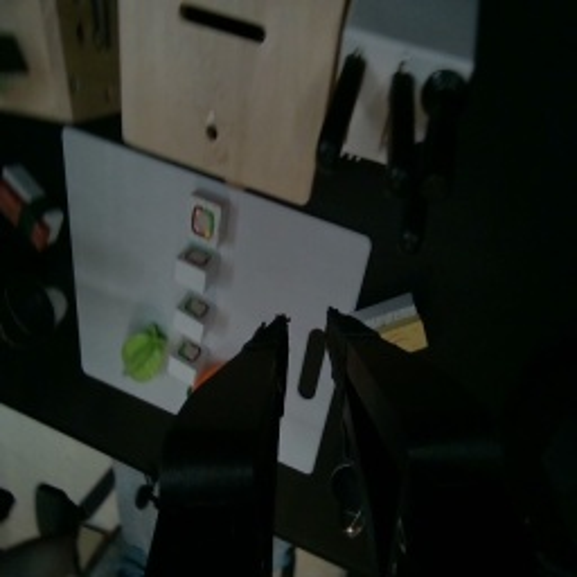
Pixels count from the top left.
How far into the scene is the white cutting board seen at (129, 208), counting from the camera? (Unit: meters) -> Roughly 0.412 meters from the viewpoint.
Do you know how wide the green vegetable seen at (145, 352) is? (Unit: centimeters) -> Around 5.4 centimeters across.
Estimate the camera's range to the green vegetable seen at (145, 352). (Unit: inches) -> Depth: 17.2 inches.
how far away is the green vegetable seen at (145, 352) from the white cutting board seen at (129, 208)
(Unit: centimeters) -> ~13.2 centimeters
